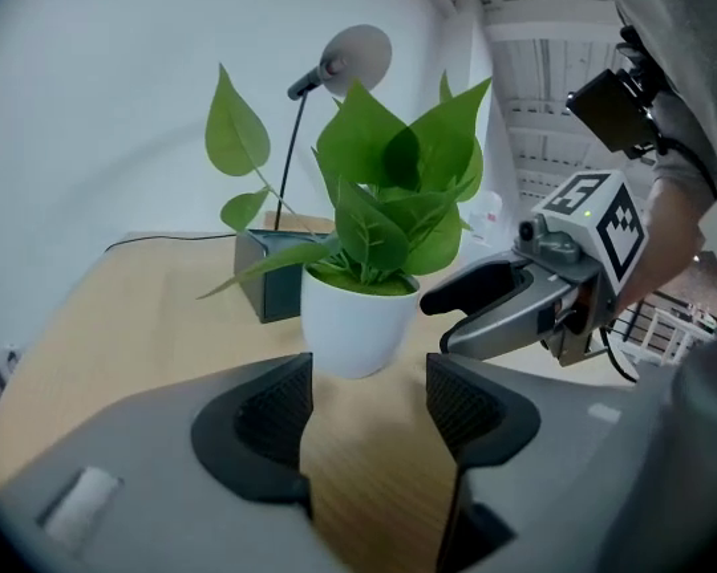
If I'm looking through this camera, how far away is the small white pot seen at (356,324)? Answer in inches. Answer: 5.5 inches, roughly.
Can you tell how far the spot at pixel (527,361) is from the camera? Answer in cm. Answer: Close to 22.1 centimetres.
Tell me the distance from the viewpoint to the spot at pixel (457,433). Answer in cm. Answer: The depth is 6.7 centimetres.
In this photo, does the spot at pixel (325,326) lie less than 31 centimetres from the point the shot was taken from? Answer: yep
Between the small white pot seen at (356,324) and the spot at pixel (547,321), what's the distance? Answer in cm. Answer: About 13.0 centimetres apart.
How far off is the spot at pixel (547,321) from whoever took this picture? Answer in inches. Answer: 4.0 inches, roughly.
